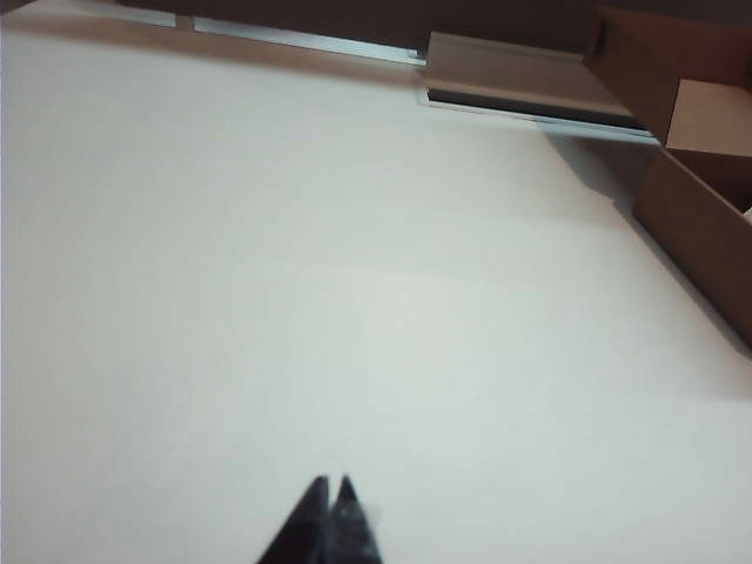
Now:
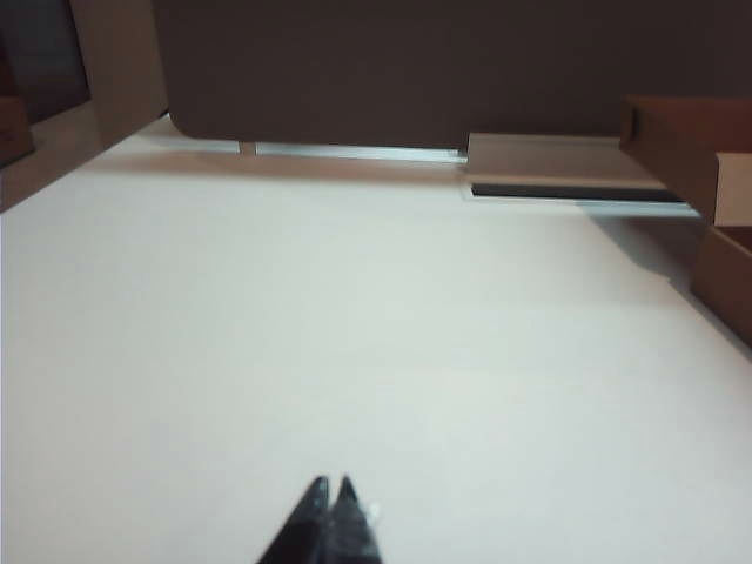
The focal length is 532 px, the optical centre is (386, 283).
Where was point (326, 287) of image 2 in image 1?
[266, 181]
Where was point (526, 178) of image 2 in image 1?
[485, 88]
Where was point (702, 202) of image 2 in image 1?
[656, 124]
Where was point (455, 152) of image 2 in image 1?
[414, 52]
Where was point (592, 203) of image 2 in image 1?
[548, 121]
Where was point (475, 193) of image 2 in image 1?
[431, 98]
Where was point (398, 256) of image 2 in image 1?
[347, 156]
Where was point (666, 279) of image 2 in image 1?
[611, 201]
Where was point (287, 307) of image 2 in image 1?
[223, 198]
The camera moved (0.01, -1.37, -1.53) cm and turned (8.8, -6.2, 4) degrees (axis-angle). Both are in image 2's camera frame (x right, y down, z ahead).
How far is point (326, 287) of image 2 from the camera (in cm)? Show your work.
Same point in image 1: (266, 181)
Lens distortion: small
With the camera's turn undone = (266, 181) rotated by (-8.8, 6.2, -4) degrees = (323, 271)
Parallax in y = 271 - 287 = -16 px
Pixels from centre = 271 - 283 = -12 px
Depth = (focal length * move down - pixels from centre * move ahead) / parallax = (532 * (-1.37) - (-12) * (-1.53)) / (-16) = (-728.84 - 18.36) / (-16) = -747.2 / (-16) = 46.7 cm
